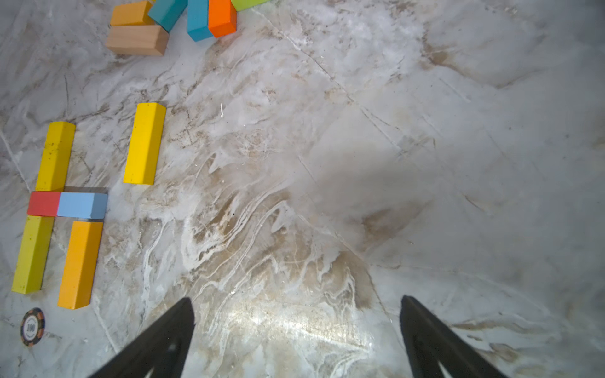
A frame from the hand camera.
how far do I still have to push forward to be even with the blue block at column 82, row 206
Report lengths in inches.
6.0 in from the fingertips.

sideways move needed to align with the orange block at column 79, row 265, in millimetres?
Approximately 250 mm left.

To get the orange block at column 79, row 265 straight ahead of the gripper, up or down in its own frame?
Move the gripper down.

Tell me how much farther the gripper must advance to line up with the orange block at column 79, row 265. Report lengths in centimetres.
Approximately 11.4 cm.

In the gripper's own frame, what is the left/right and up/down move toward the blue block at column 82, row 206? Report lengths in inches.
The gripper should go 10.2 in left and 1.7 in down.

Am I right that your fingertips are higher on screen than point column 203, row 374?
Yes.

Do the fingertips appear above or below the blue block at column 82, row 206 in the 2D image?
In the 2D image, the fingertips are below the blue block at column 82, row 206.

